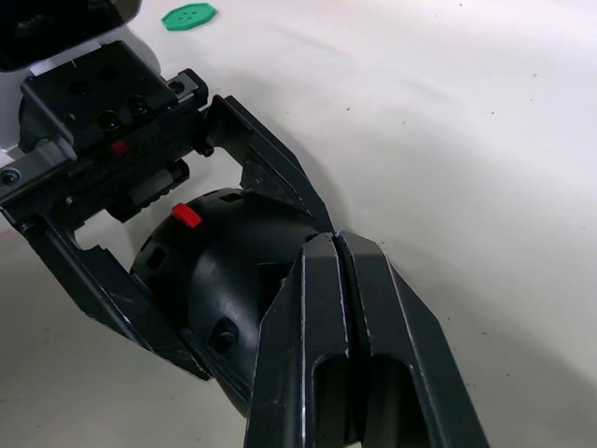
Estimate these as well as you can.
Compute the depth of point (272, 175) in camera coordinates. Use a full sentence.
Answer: Point (272, 175) is at a depth of 13.3cm.
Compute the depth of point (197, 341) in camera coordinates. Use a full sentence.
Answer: Point (197, 341) is at a depth of 10.4cm.
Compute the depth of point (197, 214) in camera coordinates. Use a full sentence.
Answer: Point (197, 214) is at a depth of 12.6cm.
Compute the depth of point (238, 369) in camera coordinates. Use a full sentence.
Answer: Point (238, 369) is at a depth of 9.8cm.
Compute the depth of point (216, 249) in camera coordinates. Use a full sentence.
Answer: Point (216, 249) is at a depth of 11.5cm.
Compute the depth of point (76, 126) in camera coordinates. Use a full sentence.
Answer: Point (76, 126) is at a depth of 11.1cm.
